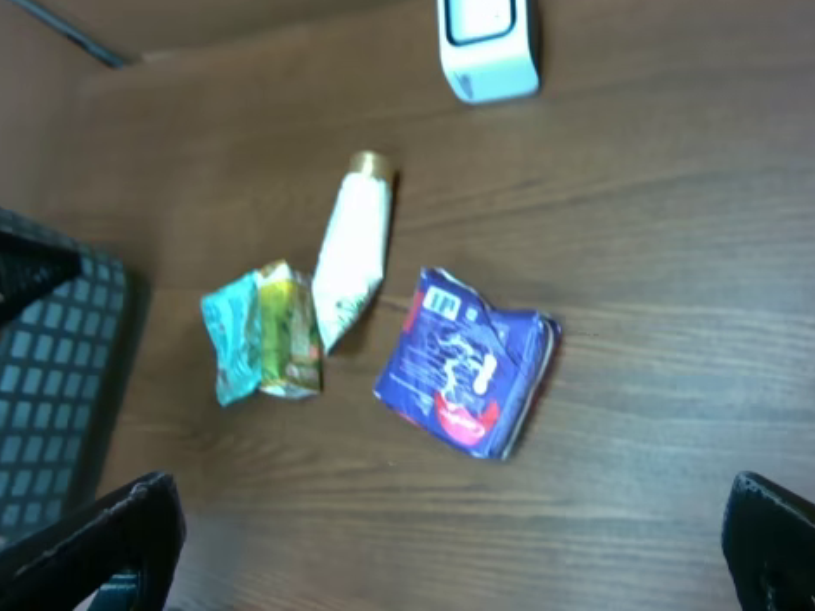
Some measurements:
Query: Is the purple packet at a distance of at most 200 mm from the gripper's fingertips, in a straight line?
1) No
2) Yes
Result: 1) No
Query: Would the barcode label be close enough for the gripper if its fingertips can move just 700 mm?
1) No
2) Yes
Result: 2) Yes
